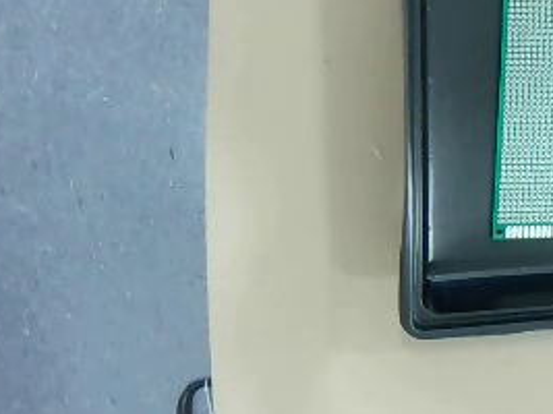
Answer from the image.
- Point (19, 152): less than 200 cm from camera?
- Yes.
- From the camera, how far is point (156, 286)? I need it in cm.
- 130.6 cm.
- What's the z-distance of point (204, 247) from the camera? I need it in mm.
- 1277 mm.
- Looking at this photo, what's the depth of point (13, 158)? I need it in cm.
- 124.0 cm.
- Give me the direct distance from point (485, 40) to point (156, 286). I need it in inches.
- 43.1 in.
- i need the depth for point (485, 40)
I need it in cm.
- 27.1 cm.
